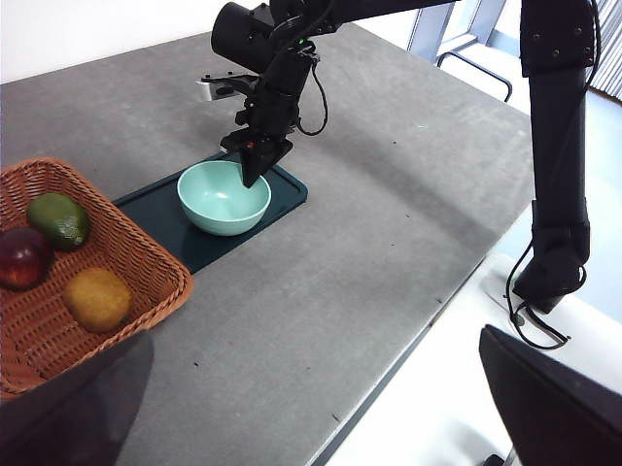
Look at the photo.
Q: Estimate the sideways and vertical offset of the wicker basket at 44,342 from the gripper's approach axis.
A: Left by 283 millimeters, down by 194 millimeters
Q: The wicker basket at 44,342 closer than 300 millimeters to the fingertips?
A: No
